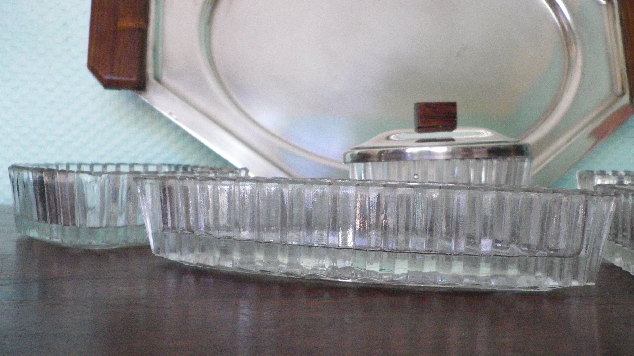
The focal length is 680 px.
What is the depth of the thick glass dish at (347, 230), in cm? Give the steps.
Endpoints: (146, 221), (606, 243)
True size ≈ 21.0 cm
Apparent size = √((606 - 146)² + (243 - 221)²) = 461 px
Depth = focal length · true size / apparent size = 680 · 21.0 / 461 = 31.0 cm
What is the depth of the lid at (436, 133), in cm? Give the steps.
Endpoints: (343, 155), (530, 148)
True size ≈ 11.2 cm
Apparent size = √((530 - 343)² + (155 - 148)²) = 187 px
Depth = focal length · true size / apparent size = 680 · 11.2 / 187 = 40.7 cm
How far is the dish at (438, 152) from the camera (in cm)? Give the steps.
Endpoints: (344, 152), (531, 159)
True size ≈ 11.4 cm
Apparent size = √((531 - 344)² + (159 - 152)²) = 187 px
Depth = focal length · true size / apparent size = 680 · 11.4 / 187 = 41.5 cm
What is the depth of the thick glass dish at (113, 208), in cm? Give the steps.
Endpoints: (10, 175), (246, 175)
True size ≈ 13.9 cm
Apparent size = 246 - 10 = 236 px
Depth = focal length · true size / apparent size = 680 · 13.9 / 236 = 40.1 cm
